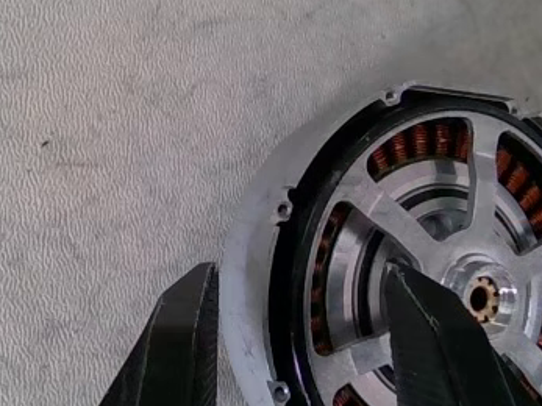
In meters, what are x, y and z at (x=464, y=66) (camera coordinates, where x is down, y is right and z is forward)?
(-0.039, 0.055, 0.177)

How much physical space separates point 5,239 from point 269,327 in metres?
0.06

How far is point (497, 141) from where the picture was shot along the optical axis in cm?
13.1

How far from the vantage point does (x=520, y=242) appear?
13.9 centimetres

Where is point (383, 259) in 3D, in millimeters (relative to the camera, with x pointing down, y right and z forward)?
(11, 21, 121)

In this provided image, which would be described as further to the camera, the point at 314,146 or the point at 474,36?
the point at 474,36

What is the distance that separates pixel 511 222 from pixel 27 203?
0.337ft

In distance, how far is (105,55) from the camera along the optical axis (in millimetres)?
130

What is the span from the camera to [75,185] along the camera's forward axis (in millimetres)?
126

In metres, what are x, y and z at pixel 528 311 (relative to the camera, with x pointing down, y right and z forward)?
(0.023, 0.054, 0.134)

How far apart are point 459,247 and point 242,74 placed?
0.06 metres

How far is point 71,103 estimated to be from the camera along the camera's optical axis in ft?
0.41

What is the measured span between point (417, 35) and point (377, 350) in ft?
0.30

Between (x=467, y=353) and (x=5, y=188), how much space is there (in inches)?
3.58

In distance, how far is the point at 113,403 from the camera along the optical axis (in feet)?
0.23

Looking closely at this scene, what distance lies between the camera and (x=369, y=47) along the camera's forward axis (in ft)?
0.53

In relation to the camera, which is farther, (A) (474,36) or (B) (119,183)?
(A) (474,36)

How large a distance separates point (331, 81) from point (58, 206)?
74mm

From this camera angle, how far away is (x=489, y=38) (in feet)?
0.60

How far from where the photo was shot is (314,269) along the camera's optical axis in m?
0.12
